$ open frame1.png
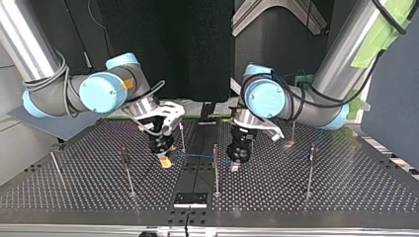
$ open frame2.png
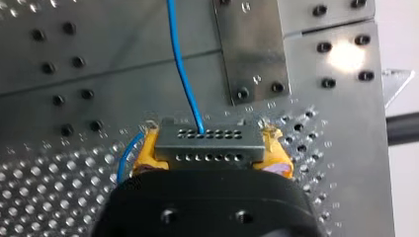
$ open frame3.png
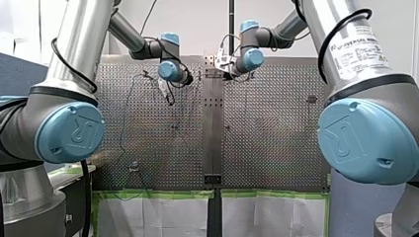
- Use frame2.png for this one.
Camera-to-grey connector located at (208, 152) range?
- Approximately 11.7 cm
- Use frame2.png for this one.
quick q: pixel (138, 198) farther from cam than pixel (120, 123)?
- No
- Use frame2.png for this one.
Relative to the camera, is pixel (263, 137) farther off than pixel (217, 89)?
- No
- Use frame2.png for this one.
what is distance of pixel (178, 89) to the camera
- Approximately 26.9 cm
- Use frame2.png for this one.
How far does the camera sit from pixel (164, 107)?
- Approximately 27.3 cm
